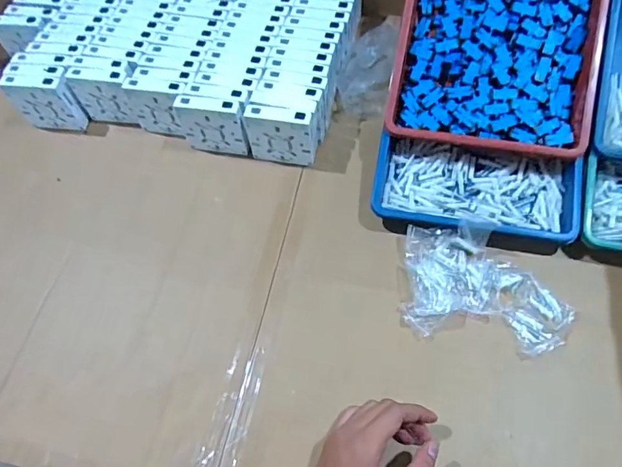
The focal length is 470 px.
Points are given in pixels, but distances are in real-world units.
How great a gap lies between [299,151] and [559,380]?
1.310ft

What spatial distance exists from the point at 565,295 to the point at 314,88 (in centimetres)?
38.3

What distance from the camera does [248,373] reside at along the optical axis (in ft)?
1.691

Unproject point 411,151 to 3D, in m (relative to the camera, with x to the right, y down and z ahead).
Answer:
(0.130, -0.105, 0.599)

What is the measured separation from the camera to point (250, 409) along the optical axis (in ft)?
1.631

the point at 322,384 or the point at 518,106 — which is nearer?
the point at 322,384

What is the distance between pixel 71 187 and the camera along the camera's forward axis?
653mm

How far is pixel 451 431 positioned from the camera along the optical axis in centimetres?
46.7

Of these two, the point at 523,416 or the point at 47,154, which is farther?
the point at 47,154

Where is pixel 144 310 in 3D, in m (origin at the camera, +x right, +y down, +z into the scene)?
(-0.208, 0.096, 0.580)

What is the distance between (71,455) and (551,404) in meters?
0.503

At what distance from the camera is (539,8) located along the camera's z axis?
56.7 cm

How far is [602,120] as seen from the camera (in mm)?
536

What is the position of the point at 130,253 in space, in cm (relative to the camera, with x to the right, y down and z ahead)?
(-24.0, 2.6, 61.9)

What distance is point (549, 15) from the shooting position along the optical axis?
0.563 meters

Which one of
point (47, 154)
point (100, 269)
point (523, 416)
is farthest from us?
point (47, 154)

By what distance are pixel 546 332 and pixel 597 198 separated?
177 mm

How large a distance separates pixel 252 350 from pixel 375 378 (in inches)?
5.51

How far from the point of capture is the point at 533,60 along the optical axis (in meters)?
0.565

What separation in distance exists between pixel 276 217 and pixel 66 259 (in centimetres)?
27.8

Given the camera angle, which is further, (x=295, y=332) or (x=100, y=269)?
(x=100, y=269)

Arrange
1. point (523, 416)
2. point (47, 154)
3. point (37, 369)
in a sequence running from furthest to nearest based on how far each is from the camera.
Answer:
point (47, 154), point (37, 369), point (523, 416)

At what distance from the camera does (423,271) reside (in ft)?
1.744
